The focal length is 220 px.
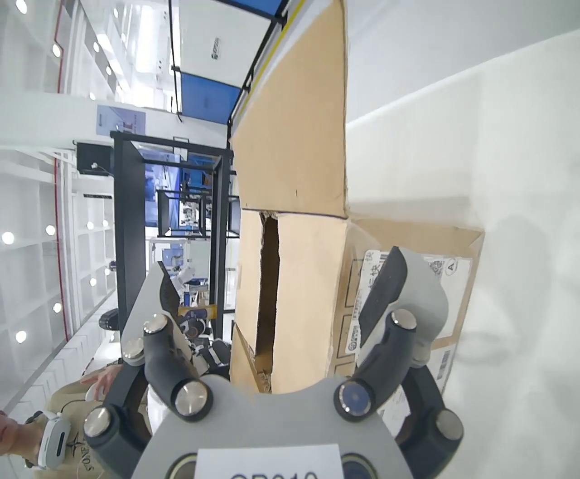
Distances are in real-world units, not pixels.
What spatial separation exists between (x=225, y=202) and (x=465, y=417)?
0.768 meters

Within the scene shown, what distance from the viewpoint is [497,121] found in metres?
0.185

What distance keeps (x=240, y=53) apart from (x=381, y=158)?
306.1cm

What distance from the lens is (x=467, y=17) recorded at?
2.246ft

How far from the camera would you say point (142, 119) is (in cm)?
317.9

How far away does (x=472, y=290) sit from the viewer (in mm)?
201

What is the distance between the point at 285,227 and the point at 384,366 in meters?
0.151

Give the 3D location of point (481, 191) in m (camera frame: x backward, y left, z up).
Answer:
(-0.199, -0.186, 0.043)

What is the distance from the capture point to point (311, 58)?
135 millimetres

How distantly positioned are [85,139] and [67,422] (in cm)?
364.6

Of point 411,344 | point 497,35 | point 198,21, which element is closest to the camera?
point 411,344

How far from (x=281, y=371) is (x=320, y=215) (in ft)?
0.518

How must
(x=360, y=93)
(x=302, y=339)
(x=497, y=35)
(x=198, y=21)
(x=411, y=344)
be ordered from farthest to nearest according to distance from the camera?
(x=198, y=21) → (x=360, y=93) → (x=497, y=35) → (x=302, y=339) → (x=411, y=344)

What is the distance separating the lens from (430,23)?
81.5 centimetres

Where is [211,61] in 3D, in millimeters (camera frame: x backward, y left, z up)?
(-2605, 918, 2173)

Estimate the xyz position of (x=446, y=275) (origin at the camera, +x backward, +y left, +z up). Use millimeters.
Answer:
(-175, -130, -31)

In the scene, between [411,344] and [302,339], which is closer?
[411,344]

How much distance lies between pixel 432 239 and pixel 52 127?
4451 mm

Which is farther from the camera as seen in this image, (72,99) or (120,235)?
(72,99)

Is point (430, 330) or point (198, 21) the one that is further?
point (198, 21)

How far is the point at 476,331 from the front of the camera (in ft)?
0.657

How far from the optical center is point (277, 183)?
0.707ft

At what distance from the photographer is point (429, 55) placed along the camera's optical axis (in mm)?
830
